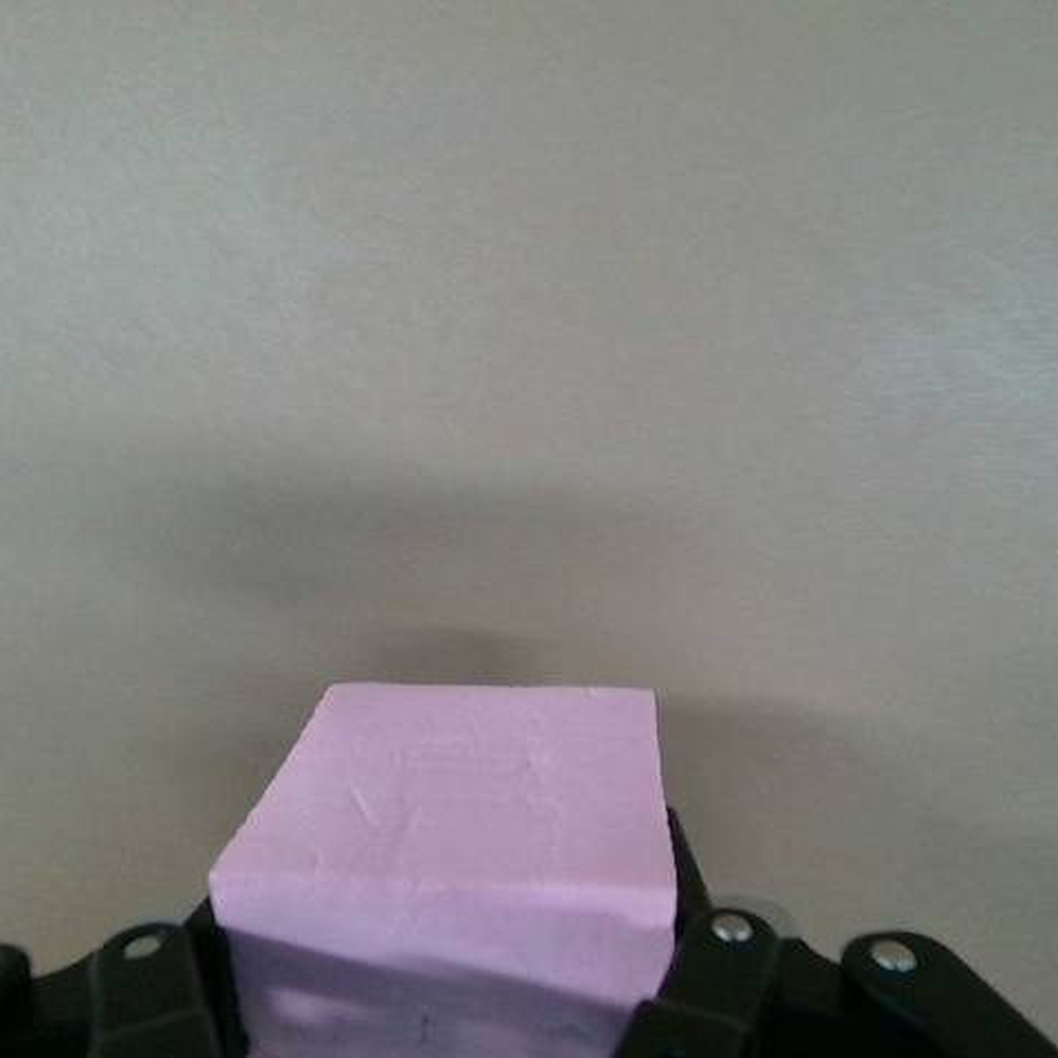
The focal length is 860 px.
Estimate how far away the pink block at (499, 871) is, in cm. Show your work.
Physical span ≈ 6.1 cm
Edges: (212, 871), (673, 871)
Span in pixels = 673 - 212 = 461 px
Depth = focal length · physical span / span in pixels = 860 · 6.1 / 461 = 11.4 cm
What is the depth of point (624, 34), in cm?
21.5
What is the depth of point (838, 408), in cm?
21.3
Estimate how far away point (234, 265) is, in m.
0.24
